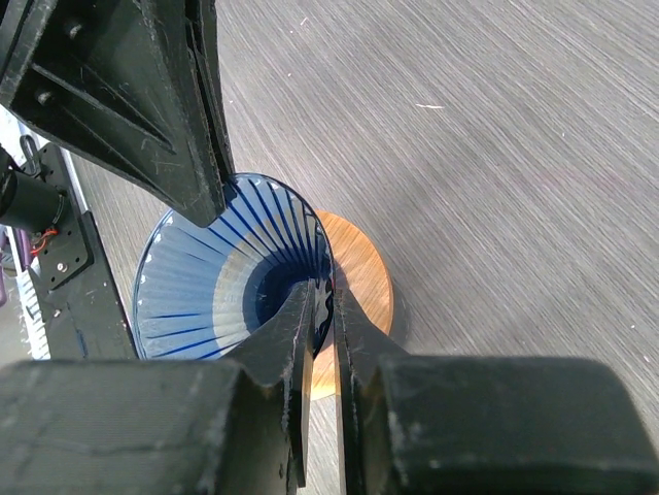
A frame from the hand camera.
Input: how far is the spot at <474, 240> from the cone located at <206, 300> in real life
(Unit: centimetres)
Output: 21.9
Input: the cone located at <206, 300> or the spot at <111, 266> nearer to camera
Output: cone located at <206, 300>
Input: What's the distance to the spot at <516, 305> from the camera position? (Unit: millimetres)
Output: 302
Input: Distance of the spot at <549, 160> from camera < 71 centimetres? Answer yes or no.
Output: yes
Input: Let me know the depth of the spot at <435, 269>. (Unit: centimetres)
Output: 32.9
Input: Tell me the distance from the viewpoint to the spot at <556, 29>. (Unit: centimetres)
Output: 34.2
